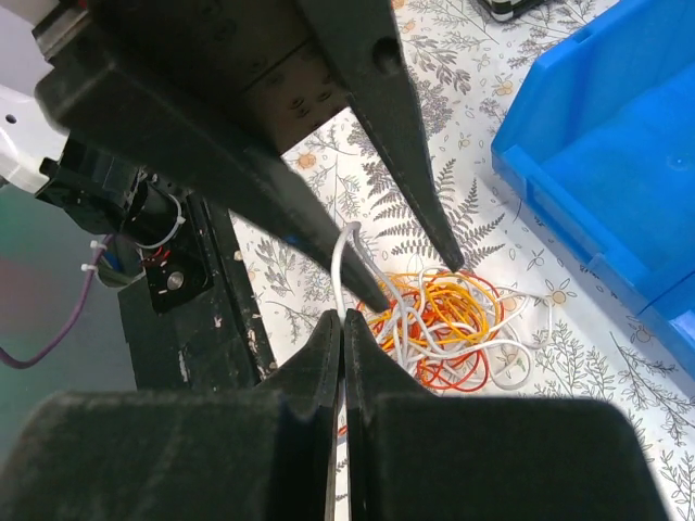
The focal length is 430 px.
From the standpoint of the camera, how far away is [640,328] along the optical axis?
294 mm

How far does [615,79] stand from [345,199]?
9.27 inches

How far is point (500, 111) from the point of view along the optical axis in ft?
1.288

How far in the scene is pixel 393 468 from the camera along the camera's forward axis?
30mm

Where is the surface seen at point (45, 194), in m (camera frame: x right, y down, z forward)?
(-0.244, -0.057, 0.340)

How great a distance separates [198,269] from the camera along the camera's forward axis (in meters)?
0.439

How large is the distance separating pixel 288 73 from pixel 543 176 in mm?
235

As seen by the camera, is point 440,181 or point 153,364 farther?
point 153,364

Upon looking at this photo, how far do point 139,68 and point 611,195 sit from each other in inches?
13.57

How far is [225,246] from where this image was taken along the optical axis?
1.481 feet

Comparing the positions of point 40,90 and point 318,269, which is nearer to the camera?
point 40,90

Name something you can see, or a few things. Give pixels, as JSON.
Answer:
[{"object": "thin white cable", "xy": [336, 266]}]

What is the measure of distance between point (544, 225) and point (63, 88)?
31.1cm

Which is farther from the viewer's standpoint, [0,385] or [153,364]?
[0,385]

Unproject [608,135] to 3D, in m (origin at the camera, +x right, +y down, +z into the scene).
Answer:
(0.214, -0.107, 0.346)

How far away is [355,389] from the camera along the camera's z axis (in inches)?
3.15

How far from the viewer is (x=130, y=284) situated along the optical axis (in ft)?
1.538

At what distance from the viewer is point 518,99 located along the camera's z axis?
0.286m
